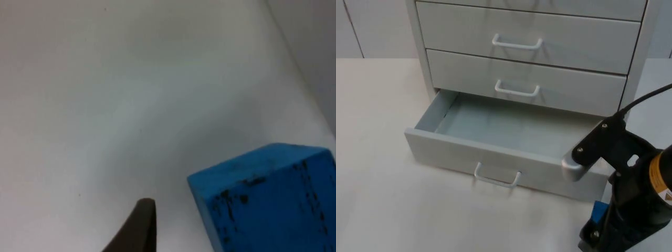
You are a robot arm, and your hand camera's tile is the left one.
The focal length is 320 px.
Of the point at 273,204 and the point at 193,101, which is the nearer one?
the point at 273,204

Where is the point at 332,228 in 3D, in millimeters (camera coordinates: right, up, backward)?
(59, -34, -116)

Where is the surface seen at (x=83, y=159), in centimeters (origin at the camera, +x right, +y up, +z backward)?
(-4.2, -1.2, -15.8)

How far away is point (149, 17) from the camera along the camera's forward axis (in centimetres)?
16.3

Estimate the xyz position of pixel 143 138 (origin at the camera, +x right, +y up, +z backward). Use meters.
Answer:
(-0.012, -0.002, -0.161)

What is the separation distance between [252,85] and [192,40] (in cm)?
3.9

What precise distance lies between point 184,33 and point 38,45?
0.237 feet

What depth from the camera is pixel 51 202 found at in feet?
0.514

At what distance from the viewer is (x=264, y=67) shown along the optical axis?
0.168m

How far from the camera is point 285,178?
11.5cm

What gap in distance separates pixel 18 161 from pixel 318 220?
5.25 inches

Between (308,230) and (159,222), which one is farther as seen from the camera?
(159,222)

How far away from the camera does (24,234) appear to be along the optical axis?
15.5cm

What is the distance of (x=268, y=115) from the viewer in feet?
0.550

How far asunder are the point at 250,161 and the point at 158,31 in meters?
0.079

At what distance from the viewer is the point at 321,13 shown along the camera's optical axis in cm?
17.0

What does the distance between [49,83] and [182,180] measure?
8.2 cm

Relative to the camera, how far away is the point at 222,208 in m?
0.113

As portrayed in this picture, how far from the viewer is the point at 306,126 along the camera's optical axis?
170 millimetres

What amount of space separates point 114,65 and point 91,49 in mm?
14

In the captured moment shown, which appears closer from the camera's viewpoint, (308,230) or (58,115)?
(308,230)
